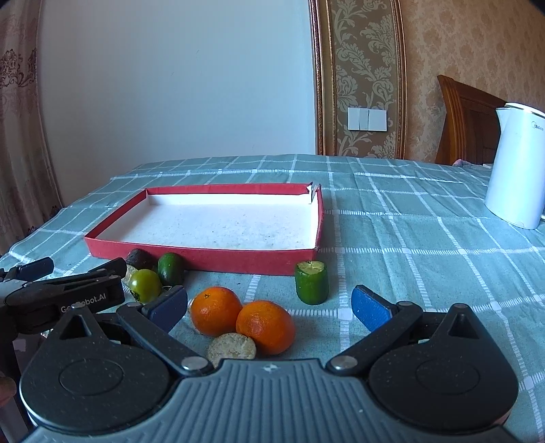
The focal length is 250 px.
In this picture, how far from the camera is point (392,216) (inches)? I'd estimate 14.8 inches.
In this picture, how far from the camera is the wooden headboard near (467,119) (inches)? I'd estimate 33.8 inches.
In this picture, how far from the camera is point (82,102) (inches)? I'd estimate 31.2 inches.
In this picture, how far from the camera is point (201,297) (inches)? I'd estimate 7.9 inches.
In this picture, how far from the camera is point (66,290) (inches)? I'd estimate 4.7 inches.
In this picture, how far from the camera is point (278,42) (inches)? I'd estimate 30.5 inches.
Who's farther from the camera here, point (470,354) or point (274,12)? Point (274,12) is farther.
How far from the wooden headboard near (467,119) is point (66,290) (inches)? Just about 55.5 inches.
